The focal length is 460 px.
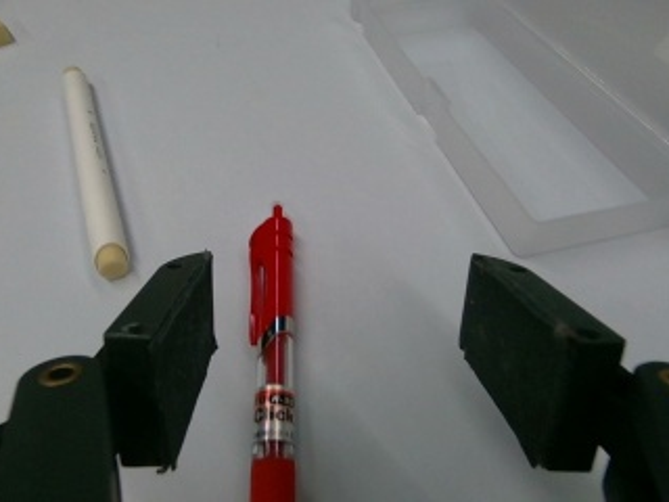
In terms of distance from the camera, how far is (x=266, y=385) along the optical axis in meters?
0.133

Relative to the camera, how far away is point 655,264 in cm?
17.5

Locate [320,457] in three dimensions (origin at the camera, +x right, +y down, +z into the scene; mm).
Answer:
(-4, 59, 129)

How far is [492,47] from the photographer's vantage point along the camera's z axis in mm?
273

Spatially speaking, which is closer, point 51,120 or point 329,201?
point 329,201

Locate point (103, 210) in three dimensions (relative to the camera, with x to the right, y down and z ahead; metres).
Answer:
(-0.092, -0.016, 0.172)

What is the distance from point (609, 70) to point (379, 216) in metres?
0.172

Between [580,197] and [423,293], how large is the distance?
0.084m

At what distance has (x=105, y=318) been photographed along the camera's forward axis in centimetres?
15.3

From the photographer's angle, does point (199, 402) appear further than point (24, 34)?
No

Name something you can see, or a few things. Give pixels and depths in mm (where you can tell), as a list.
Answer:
- clear plastic pencil case (542, 134)
- red click pen (272, 346): 141 mm
- cream-white marker (93, 174): 184 mm

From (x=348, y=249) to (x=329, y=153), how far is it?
0.056 m

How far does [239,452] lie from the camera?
0.422 feet

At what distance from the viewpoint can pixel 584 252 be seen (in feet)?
0.587

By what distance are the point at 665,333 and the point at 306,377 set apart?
0.391 feet

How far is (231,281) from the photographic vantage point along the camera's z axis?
16.5cm

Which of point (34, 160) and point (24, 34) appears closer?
point (34, 160)

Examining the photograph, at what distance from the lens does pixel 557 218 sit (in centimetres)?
18.4
